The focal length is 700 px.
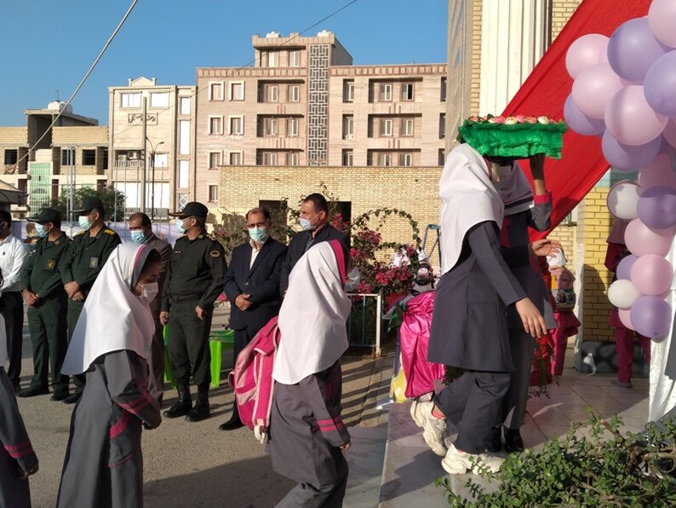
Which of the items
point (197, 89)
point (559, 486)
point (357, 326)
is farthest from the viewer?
point (197, 89)

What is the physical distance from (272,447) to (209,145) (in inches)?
2293

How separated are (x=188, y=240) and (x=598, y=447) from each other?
557 centimetres

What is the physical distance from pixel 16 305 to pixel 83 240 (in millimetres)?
1169

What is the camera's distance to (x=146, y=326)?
364cm

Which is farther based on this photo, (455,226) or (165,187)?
(165,187)

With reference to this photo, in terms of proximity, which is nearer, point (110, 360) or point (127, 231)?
point (110, 360)

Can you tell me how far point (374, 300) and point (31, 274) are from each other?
15.8 ft

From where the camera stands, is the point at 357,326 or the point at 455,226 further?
the point at 357,326

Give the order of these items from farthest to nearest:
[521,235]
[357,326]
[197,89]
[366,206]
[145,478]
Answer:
[197,89]
[366,206]
[357,326]
[145,478]
[521,235]

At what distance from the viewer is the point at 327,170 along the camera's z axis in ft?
113

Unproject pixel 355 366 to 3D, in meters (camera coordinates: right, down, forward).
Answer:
(0.25, 1.58, 9.85)

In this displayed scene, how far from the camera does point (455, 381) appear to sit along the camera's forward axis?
3.98 meters

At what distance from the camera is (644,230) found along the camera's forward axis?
4.44m

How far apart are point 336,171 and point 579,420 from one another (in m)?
29.6

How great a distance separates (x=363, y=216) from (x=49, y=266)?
5.38 m

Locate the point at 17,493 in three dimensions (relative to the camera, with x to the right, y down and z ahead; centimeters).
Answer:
(-141, 106, 315)

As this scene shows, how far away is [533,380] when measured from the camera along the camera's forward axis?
601cm

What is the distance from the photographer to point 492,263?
356 cm

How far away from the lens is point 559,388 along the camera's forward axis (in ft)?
21.7

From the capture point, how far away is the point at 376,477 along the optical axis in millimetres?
4864

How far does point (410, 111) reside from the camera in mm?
55173

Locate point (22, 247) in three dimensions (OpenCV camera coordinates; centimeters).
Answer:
(-365, -7, 825)
